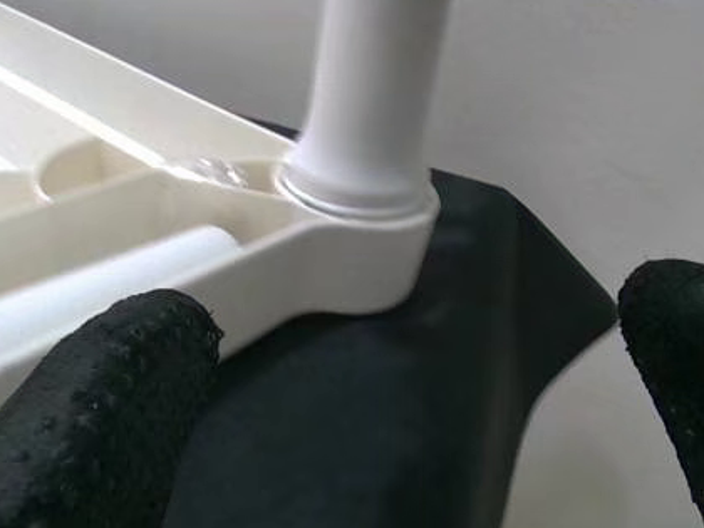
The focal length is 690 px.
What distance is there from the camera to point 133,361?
7.7cm

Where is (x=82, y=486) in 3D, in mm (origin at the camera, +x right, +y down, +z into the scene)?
(-25, 21, 64)

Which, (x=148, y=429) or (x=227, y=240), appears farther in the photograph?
(x=227, y=240)

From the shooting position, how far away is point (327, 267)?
225mm

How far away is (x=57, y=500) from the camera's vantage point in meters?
0.061

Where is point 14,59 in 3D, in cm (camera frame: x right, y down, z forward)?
(-15.9, -9.7, 32.1)

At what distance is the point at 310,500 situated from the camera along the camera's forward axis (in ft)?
0.543

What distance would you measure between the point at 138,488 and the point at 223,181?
5.85 inches

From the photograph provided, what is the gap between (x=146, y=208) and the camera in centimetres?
21.0

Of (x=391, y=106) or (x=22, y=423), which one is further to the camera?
(x=391, y=106)

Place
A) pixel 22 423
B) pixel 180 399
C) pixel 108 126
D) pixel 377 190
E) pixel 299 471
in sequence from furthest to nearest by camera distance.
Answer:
pixel 108 126 > pixel 377 190 > pixel 299 471 > pixel 180 399 > pixel 22 423

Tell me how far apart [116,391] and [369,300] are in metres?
0.168

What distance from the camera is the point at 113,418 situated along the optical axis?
0.231 ft

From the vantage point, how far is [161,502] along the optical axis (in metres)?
0.081

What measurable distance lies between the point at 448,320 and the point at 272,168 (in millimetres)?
80

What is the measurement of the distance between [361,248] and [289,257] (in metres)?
0.026

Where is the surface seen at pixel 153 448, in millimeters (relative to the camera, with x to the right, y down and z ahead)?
(-22, 21, 77)

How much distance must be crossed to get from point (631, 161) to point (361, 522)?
11.52 inches

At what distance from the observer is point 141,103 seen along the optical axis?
0.281 m

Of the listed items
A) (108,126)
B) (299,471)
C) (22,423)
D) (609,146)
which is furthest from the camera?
(609,146)

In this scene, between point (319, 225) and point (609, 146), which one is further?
point (609, 146)

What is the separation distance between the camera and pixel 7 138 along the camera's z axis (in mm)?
310
